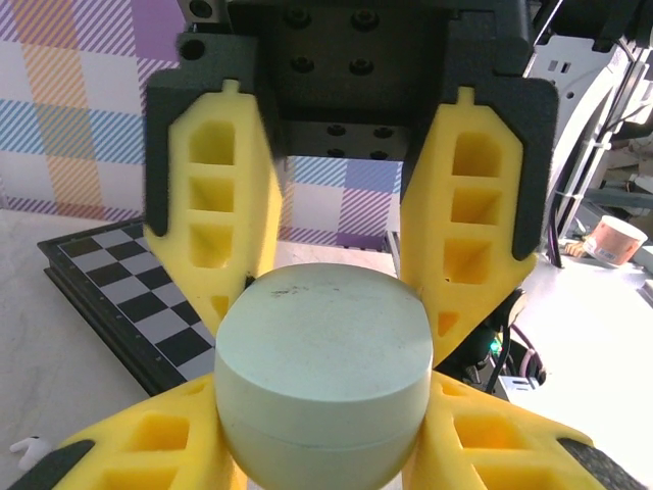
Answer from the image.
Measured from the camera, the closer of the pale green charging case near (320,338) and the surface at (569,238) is the pale green charging case near (320,338).
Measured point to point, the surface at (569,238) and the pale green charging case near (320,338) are 864 mm apart.
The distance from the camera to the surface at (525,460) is 56 mm.
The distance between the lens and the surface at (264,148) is 105 mm.
